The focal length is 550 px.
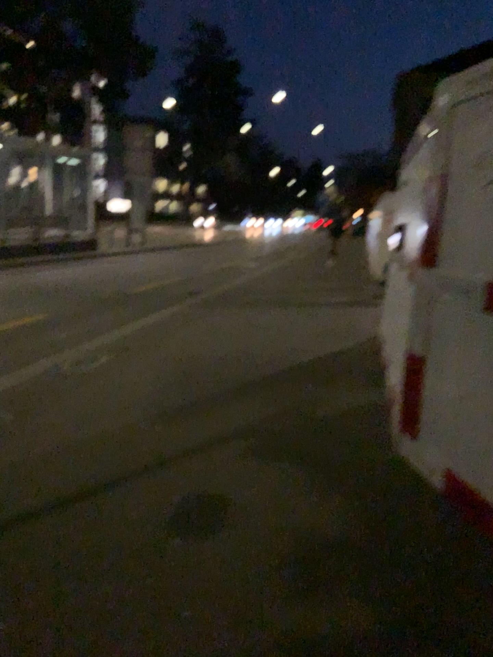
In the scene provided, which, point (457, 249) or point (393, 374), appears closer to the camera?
point (457, 249)

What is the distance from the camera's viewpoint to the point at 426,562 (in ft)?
7.34

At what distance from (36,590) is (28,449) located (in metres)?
1.27

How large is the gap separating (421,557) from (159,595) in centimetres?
107

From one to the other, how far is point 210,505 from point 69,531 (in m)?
0.64

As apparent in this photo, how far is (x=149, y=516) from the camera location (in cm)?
249

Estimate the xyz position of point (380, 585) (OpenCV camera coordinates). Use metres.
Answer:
(0.51, 1.00, 2.09)

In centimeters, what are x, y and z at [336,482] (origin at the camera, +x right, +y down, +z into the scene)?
(48, 85, 292)

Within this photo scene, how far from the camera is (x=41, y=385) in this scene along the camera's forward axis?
14.2ft

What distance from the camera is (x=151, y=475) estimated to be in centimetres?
289

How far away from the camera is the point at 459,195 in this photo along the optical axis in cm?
285

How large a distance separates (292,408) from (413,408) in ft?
3.28

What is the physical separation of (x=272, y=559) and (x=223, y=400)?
1964 millimetres

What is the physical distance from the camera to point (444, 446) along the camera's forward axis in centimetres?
290

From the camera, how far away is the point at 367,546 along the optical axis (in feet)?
7.67

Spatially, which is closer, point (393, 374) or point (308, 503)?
point (308, 503)

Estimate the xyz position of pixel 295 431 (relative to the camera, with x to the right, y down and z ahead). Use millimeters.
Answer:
(325, 718, 3605)

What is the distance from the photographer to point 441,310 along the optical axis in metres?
2.94

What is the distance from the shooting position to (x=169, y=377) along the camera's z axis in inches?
184

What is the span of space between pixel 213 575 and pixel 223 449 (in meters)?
1.18
